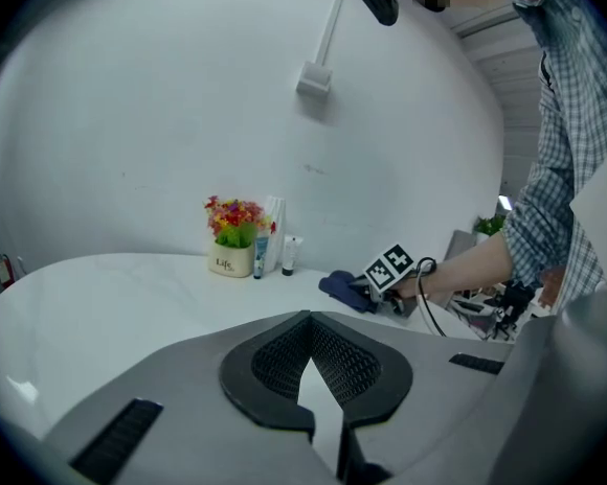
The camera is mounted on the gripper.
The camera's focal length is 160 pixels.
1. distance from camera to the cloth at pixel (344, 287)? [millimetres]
Somewhere near 402 millimetres.
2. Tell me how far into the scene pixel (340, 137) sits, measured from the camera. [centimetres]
Roughly 42.3 centimetres.
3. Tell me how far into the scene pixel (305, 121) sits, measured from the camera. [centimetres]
I'd estimate 38.4 centimetres.
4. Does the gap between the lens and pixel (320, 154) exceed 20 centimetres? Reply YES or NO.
YES
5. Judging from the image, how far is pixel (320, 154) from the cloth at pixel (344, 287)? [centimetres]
Around 38.9 centimetres.
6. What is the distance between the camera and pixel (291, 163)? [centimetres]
Somewhere near 41.9 centimetres.
